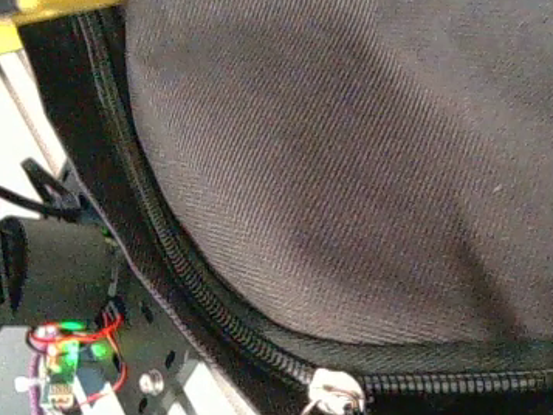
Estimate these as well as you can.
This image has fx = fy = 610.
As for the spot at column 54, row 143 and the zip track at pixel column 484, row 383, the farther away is the spot at column 54, row 143.
